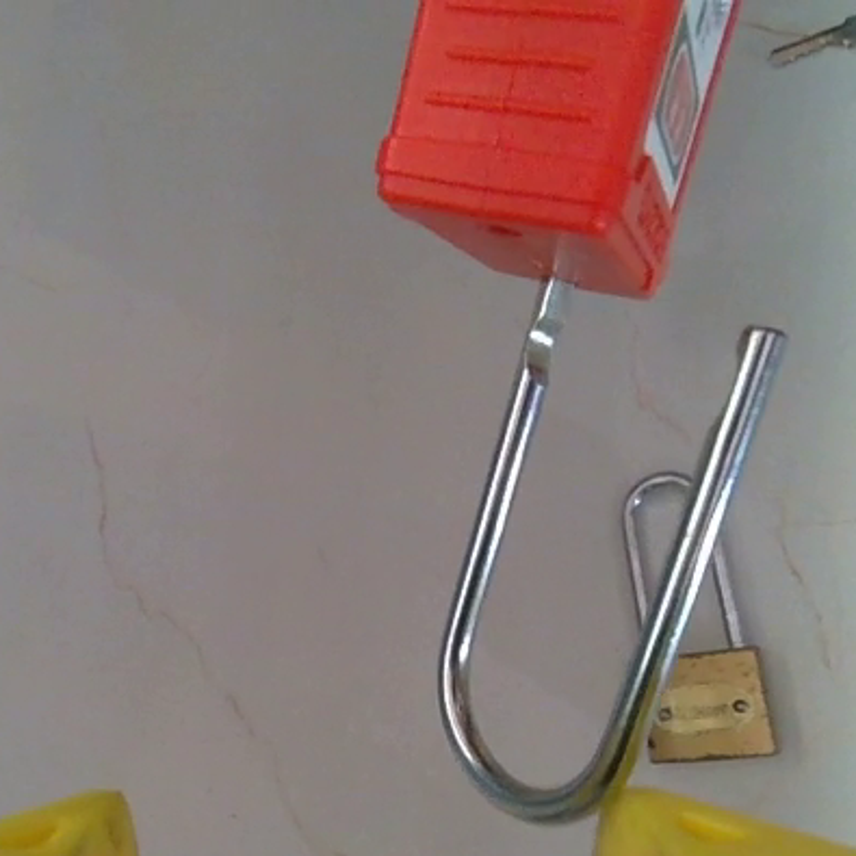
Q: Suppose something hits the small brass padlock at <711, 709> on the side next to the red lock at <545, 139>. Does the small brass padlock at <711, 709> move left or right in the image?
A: Right.
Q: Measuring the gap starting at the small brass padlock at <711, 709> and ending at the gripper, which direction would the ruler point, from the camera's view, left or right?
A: Left.
